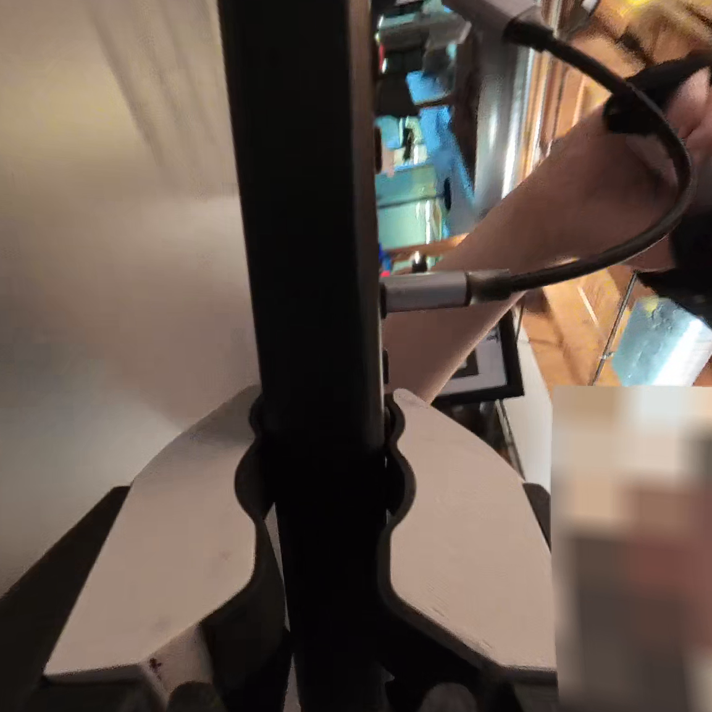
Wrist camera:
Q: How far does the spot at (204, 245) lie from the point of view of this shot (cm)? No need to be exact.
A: The camera is 28 cm from the spot at (204, 245).
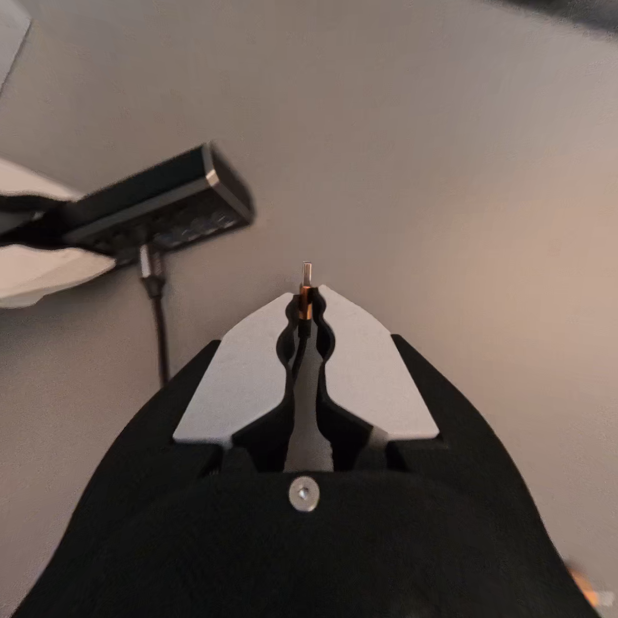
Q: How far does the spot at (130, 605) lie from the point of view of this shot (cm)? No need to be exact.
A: The camera is 4 cm from the spot at (130, 605).
